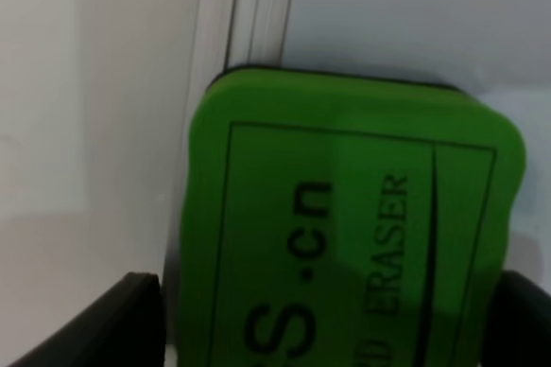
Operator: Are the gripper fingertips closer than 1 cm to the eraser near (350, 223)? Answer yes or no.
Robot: No
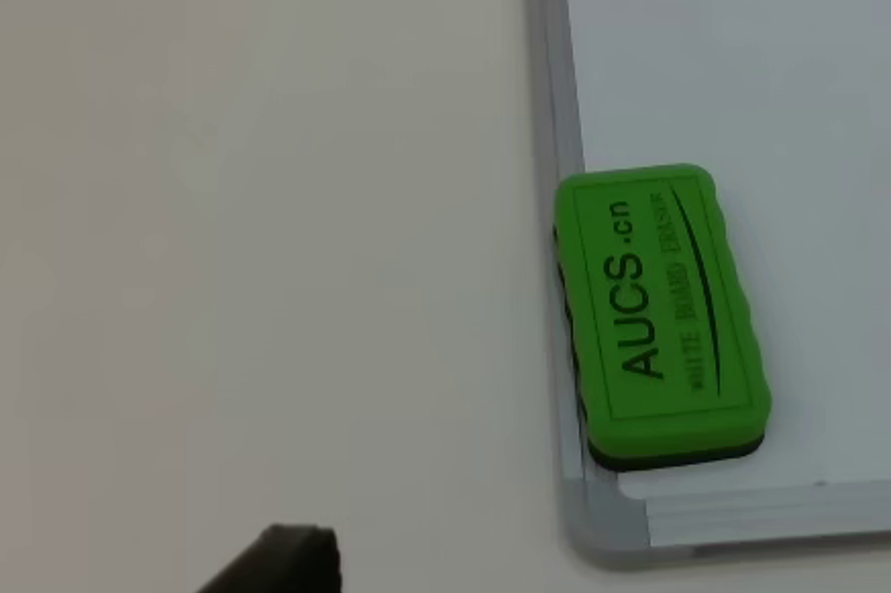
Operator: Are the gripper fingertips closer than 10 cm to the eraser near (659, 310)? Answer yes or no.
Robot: No
